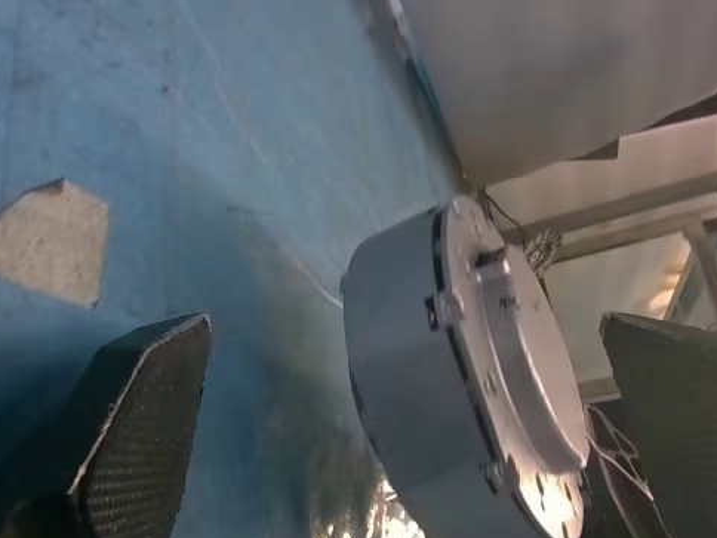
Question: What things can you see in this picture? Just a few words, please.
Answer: Gripper fingers, round grey metallic device, blue surface, cables

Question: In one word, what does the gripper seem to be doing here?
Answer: Reaching

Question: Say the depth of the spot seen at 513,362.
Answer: That's 12.5 cm.

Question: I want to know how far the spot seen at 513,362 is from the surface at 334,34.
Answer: I get 30.2 cm.

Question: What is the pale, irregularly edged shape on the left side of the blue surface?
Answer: It looks like a bare or torn patch in the blue surface, or a scrap lying on it.

